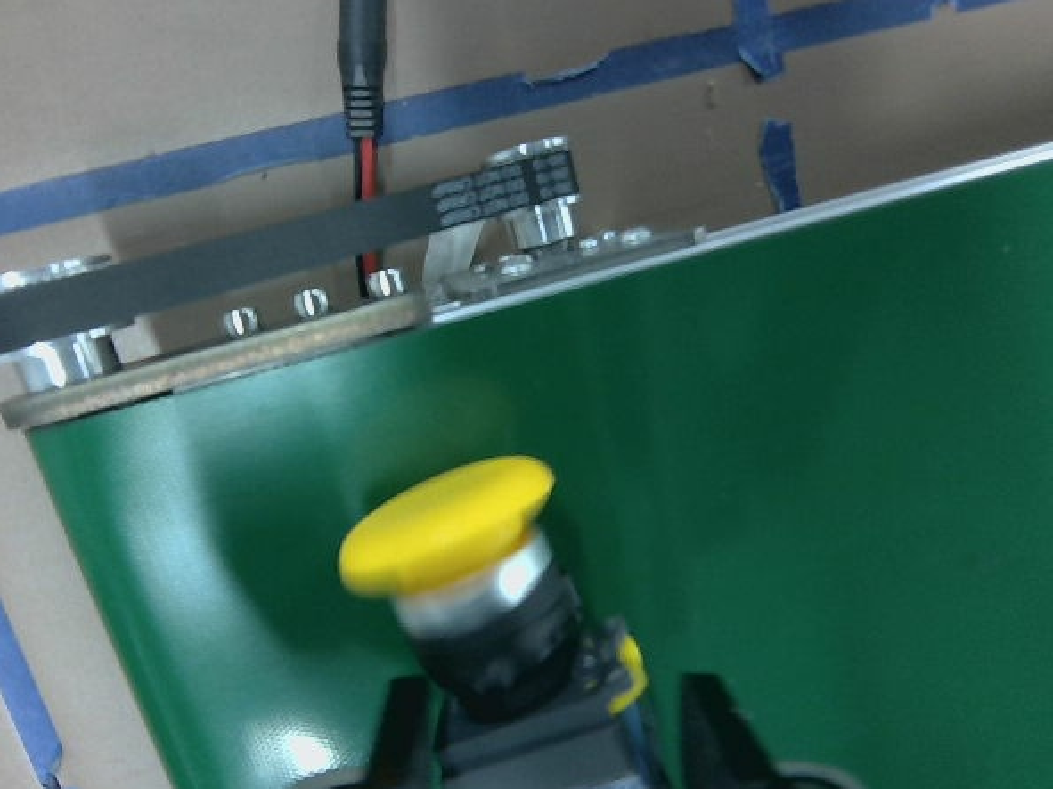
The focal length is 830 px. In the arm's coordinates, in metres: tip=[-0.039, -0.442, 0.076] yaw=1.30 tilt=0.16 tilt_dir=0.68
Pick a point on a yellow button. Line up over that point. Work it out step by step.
Yellow button: at (457, 522)
Where the gripper would land: (551, 723)
Gap right in the picture ≈ -0.017 m
Gap up in the picture ≈ 0.044 m
Picture right, in the arm's axes = (cos(yaw), sin(yaw)) = (cos(1.30), sin(1.30)) = (0.267, 0.964)
Picture up, in the arm's axes = (-sin(yaw), cos(yaw)) = (-0.964, 0.267)
Move = gap right × picture right + gap up × picture up = -0.017 × (0.267, 0.964) + 0.044 × (-0.964, 0.267) = (-0.047, -0.005) m
Target = tip + move = (-0.039, -0.442) + (-0.047, -0.005) = (-0.086, -0.447) m
Length of the move = √((-0.047)² + (-0.005)²) = 0.047 m
Already lined up (within 0.02 m)? 0.047 ≥ 0.02, so no
